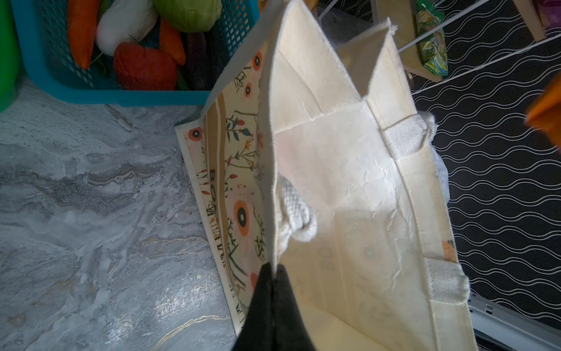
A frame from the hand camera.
### Counting items across the picture from one side, which side, right or left, should you count from for the green cabbage to be counted before the carrot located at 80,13?
right

### For a loop over y counting up from 0 in top-left-origin pixel coordinates, which is reached first, the green cabbage or the canvas tote?
the green cabbage

### For someone facing the camera, would it be right to tell them the canvas tote is on their right compared to the green cabbage?
no

### If my eyes are on the carrot and I'm where the camera is, should I glance left or right to spot the canvas tote?
right

### Cropping away the half of the image without the part of the blue basket located at 71,88, which half would be kept, left or right?
left

### Is the strip of image to the left of the blue basket located at 71,88 narrower than the strip to its right?
yes

